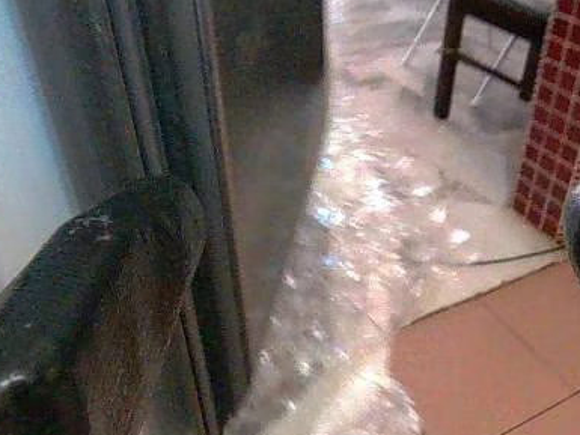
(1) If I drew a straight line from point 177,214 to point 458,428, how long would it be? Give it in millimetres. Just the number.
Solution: 956
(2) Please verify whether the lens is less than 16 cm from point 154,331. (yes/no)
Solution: Yes
